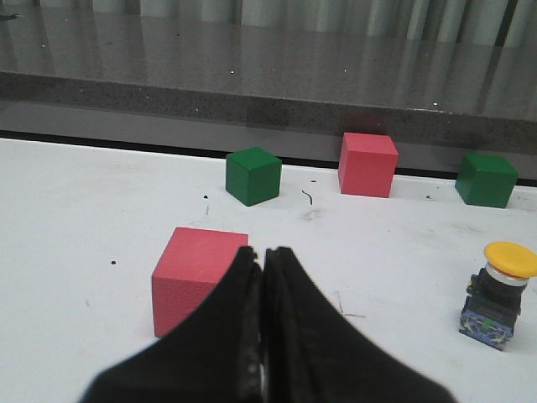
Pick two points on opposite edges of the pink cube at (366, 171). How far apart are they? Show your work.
Physical size ≈ 7.8 cm
Opposite edges: (365, 194), (370, 134)
Size in the image = sqrt((370 - 365)^2 + (194 - 134)^2) = 60 px
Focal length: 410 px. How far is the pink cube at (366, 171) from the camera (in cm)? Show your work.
Distance = focal length * physical size / size in the image = 410 * 7.8 / 60 = 53.3 cm
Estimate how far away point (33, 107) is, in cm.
58.4
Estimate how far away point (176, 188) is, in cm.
50.5
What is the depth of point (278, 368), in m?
0.081
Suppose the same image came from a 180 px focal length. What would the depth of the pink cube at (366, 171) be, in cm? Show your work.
Distance = focal length * physical size / size in the image = 180 * 7.8 / 60 = 23.4 cm
